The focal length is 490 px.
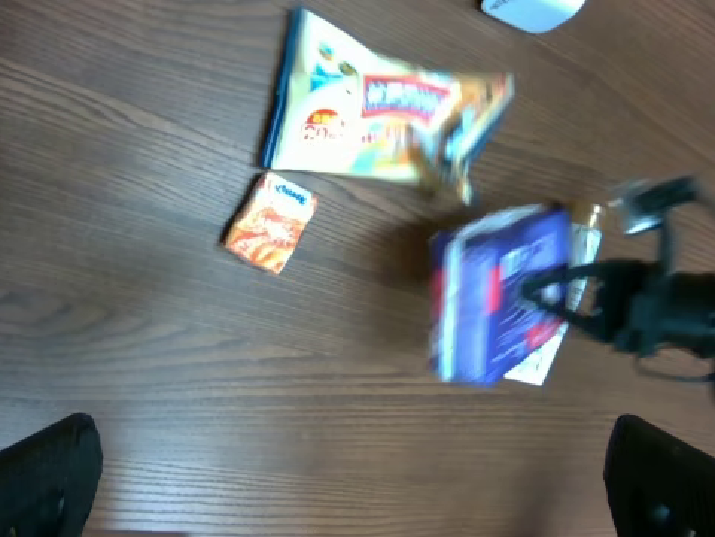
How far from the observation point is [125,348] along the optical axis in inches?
15.34

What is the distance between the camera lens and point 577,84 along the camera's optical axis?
1.831 ft

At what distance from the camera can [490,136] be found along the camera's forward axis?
0.516m

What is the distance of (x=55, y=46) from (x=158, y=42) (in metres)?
0.072

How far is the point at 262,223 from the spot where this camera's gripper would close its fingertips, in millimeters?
320

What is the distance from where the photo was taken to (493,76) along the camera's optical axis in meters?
0.509

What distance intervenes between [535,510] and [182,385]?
0.476 m

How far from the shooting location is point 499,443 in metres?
0.576

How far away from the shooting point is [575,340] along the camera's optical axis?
1.997ft

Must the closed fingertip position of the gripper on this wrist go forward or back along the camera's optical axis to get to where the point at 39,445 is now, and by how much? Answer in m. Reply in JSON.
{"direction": "back", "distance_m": 0.019}

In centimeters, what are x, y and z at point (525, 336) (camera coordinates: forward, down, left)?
(42.4, 5.9, -14.5)

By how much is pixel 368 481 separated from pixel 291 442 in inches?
4.05

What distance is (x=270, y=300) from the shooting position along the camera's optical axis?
0.436 m

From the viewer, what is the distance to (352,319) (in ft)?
1.553

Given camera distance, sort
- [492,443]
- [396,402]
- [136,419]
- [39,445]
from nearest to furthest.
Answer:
[39,445]
[136,419]
[396,402]
[492,443]

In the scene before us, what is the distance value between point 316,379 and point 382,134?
236 mm

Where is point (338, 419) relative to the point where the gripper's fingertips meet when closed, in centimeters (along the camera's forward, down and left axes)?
(38.5, 11.6, 1.5)

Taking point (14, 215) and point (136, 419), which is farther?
point (136, 419)

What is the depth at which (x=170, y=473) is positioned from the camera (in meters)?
0.417

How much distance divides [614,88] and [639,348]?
1.194 ft

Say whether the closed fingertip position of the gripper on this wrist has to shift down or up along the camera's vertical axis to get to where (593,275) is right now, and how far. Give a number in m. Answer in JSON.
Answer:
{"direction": "up", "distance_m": 0.029}

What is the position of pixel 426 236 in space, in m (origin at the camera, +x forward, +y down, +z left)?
(0.498, -0.033, -0.070)

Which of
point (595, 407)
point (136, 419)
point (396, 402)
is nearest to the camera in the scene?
point (136, 419)

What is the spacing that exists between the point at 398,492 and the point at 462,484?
3.36 inches

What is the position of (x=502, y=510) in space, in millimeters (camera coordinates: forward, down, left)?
(593, 296, -177)

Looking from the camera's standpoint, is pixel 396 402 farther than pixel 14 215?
Yes

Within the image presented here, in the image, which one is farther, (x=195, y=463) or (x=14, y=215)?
(x=195, y=463)
